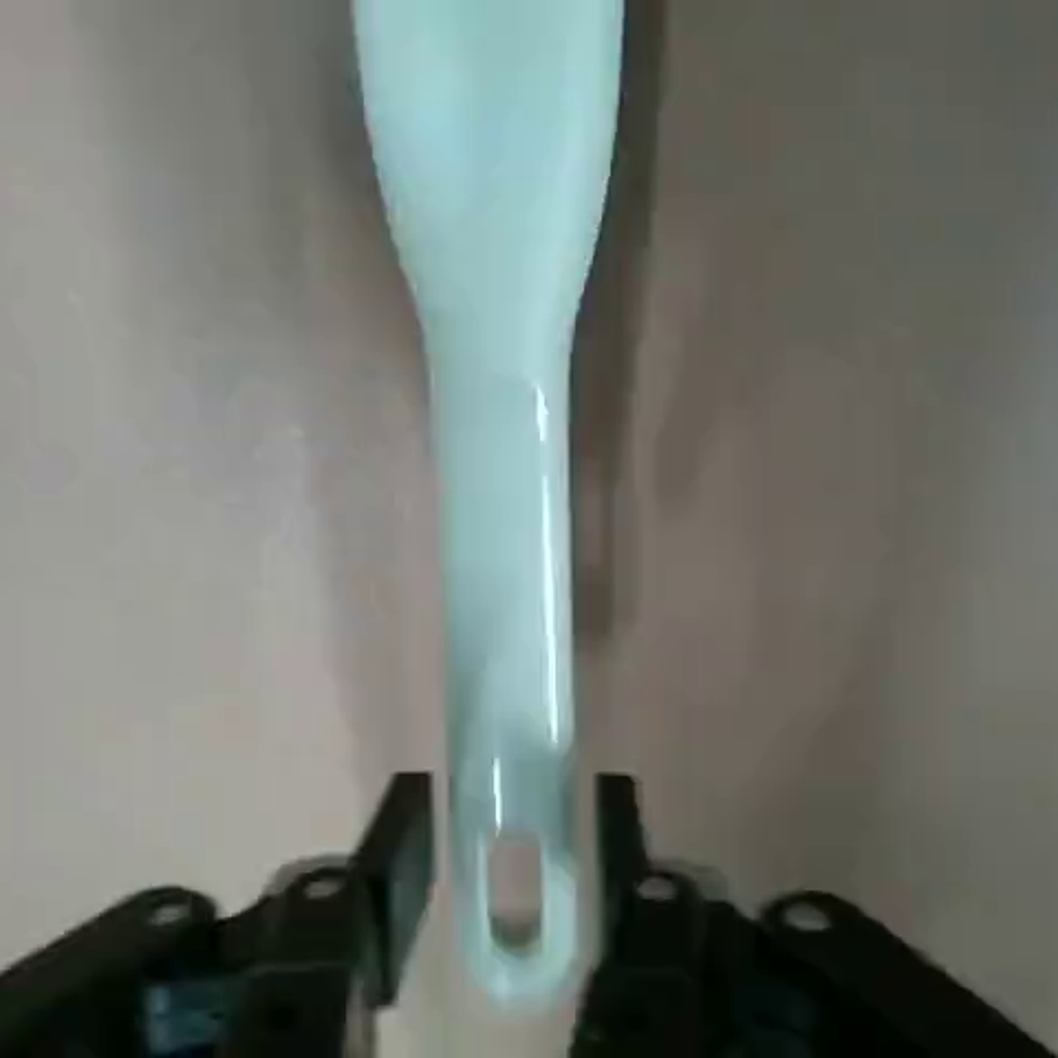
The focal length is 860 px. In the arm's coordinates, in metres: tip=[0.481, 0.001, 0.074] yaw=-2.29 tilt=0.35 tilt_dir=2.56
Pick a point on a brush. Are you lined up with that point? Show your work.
Brush: pixel (494, 331)
Where the gripper would land: (516, 818)
Error right in the picture ≈ -0.002 m
Error up in the picture ≈ 0.084 m
Picture right, in the arm's axes = (cos(yaw), sin(yaw)) = (cos(-2.29), sin(-2.29)) = (-0.659, -0.752)
Picture up, in the arm's axes = (-sin(yaw), cos(yaw)) = (0.752, -0.659)
Move = error right · picture right + error up · picture up = -0.002 · (-0.659, -0.752) + 0.084 · (0.752, -0.659) = (0.064, -0.054) m
Goal = tip + move = (0.481, 0.001) + (0.064, -0.054) = (0.545, -0.053) m
Distance to move = √(0.064² + (-0.054)²) = 0.084 m
Lined up (within 0.02 m)? 0.084 ≥ 0.02, so no
